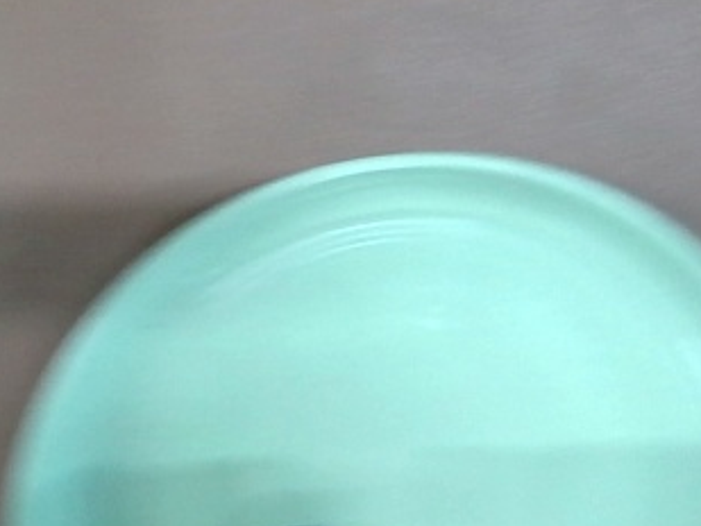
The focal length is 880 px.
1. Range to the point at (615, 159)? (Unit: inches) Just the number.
8.8
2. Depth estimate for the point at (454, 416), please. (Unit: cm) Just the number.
22.6
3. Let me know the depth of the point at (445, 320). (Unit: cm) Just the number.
22.3
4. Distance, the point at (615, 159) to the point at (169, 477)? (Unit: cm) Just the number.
14.0
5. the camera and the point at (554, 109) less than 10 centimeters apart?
no
